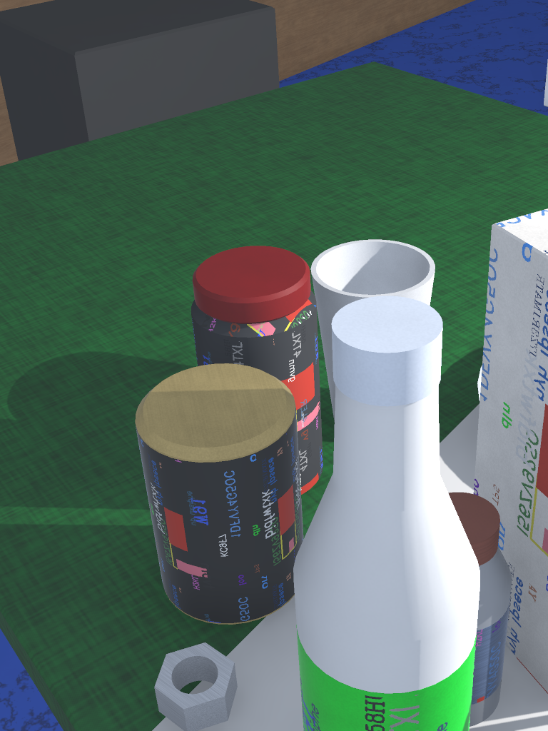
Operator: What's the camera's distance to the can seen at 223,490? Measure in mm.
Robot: 429 mm
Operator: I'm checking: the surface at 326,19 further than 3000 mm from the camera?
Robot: yes
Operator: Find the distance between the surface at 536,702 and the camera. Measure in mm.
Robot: 433 mm
